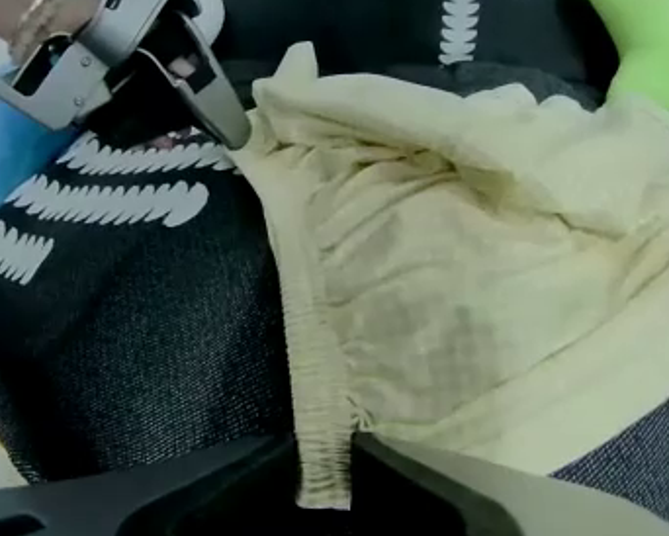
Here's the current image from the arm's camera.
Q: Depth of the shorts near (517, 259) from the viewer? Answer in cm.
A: around 12.3 cm
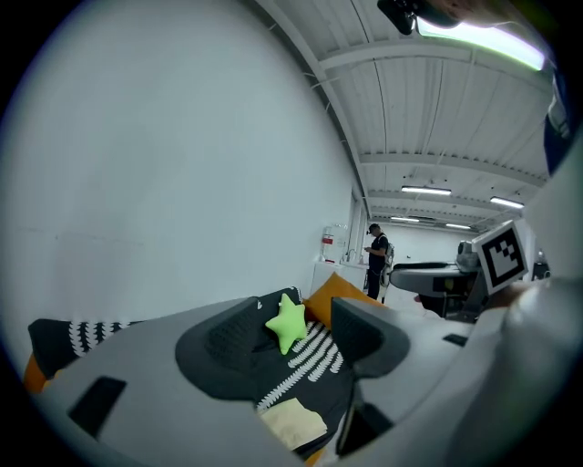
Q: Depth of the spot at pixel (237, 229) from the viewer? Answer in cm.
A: around 65.3 cm
